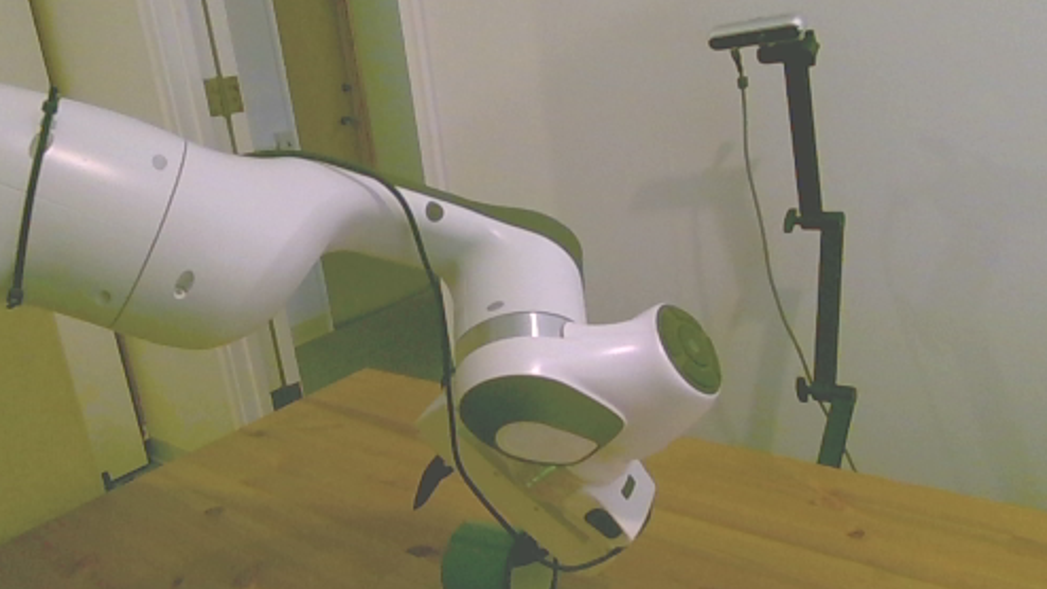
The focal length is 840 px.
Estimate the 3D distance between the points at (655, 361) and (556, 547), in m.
0.248
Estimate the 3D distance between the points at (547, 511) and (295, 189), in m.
0.363
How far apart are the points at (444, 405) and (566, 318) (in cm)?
17.1
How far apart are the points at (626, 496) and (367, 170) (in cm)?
32.3
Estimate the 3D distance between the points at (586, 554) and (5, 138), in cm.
52.3
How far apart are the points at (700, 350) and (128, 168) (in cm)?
36.9
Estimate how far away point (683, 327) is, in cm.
56.3
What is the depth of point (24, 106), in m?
0.385
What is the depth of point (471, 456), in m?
0.697
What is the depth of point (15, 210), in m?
0.373
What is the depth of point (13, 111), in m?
0.381
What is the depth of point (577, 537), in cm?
68.7
